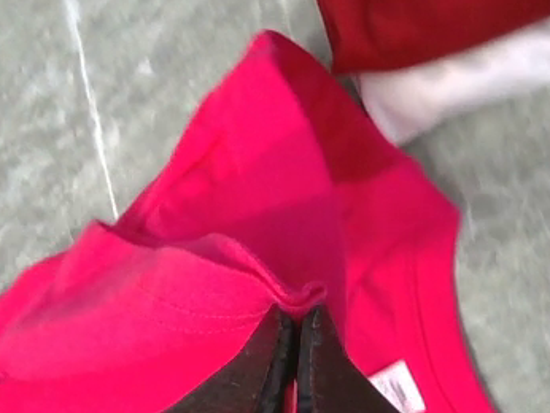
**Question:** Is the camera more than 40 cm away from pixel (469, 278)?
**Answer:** No

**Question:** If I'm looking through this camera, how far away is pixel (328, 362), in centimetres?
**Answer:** About 10.3 cm.

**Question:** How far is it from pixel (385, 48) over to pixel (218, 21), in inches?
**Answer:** Around 4.0 in, point to point.

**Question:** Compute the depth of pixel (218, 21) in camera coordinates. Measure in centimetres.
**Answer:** Depth: 30.2 cm.

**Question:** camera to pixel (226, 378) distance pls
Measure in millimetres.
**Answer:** 98 mm from the camera.

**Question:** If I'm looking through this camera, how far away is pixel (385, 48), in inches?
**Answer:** The depth is 9.1 in.

